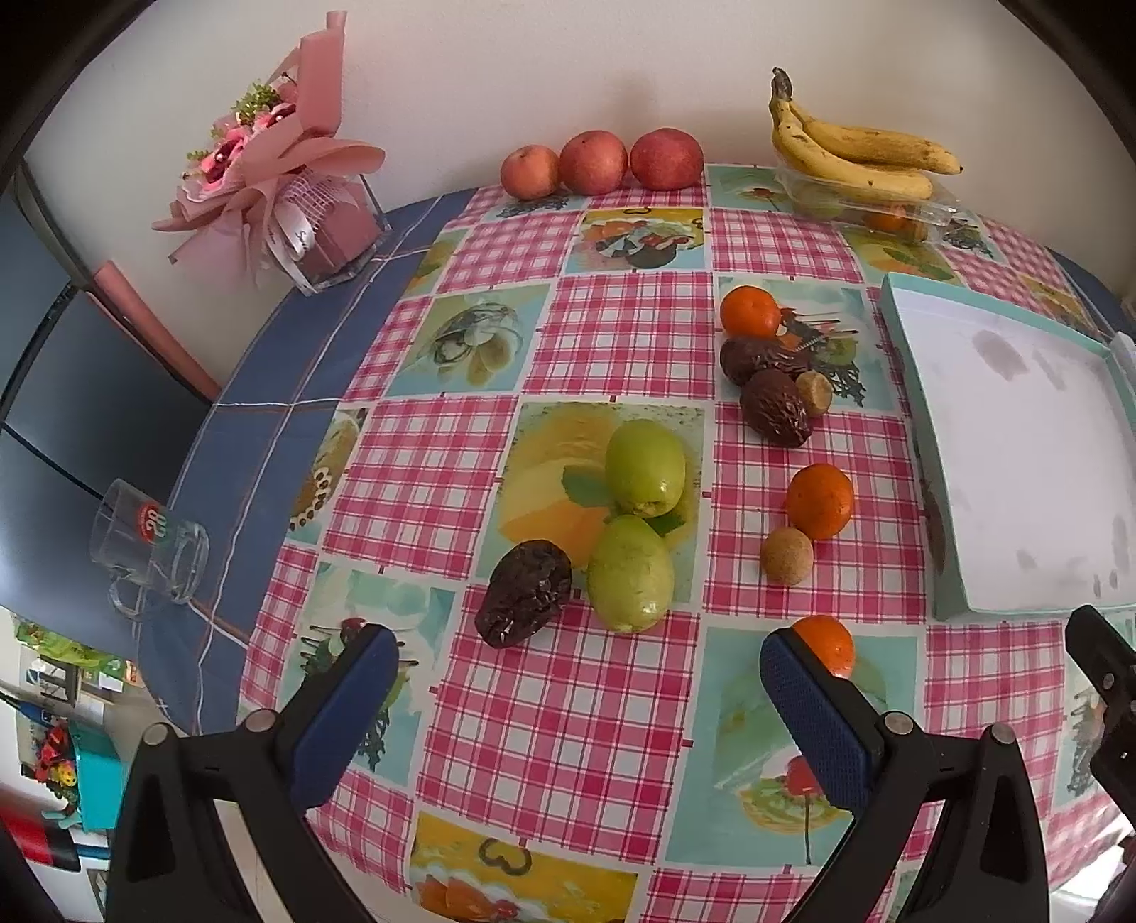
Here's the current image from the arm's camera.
Query: Swiping on a touchscreen showing this image from the orange at column 823, row 642 straight over to the dark wrinkled fruit at column 522, row 591, would the swipe go right or left?
Result: left
Query: Starting from the centre of the picture, which direction leads away from the orange at column 823, row 642, left or right?
Result: left
Query: To put a marker next to the dark wrinkled fruit at column 522, row 591 on the side farthest from the small brown fruit at column 784, row 556, should it go on the left or right of the dark wrinkled fruit at column 522, row 591 in the photo?
Result: left
